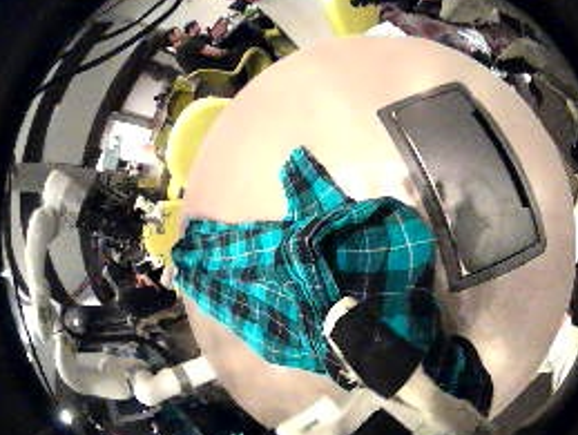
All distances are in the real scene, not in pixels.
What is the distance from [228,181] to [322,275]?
0.299 metres

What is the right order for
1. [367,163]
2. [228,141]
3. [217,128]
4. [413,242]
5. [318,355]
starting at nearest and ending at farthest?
[413,242] → [318,355] → [367,163] → [228,141] → [217,128]

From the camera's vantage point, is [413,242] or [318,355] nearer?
[413,242]

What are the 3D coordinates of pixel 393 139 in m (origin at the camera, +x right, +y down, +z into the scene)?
(0.118, -0.093, 0.162)

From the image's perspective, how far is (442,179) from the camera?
12.5cm

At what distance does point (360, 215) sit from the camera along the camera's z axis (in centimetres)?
13.2

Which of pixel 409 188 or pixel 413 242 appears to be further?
pixel 409 188

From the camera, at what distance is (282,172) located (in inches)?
9.36

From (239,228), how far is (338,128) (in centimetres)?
21.8

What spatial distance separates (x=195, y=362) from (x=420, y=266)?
2.350ft

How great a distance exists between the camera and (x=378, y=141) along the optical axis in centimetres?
17.5

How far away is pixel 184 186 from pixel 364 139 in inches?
28.00

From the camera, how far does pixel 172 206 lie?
2.968 ft

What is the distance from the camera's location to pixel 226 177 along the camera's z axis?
0.368 meters

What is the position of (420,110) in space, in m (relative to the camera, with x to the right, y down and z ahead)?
(0.150, -0.132, 0.142)

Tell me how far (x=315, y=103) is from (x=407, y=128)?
0.151 meters

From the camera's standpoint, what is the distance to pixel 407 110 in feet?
0.501

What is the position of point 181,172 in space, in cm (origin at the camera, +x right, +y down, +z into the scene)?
(-44.9, -19.0, 63.8)

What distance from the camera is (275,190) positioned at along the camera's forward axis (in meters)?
0.264

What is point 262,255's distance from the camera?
222 mm

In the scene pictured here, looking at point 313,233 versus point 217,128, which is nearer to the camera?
point 313,233

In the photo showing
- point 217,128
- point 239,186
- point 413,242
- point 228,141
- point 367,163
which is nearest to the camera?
point 413,242

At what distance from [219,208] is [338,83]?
1.089 feet
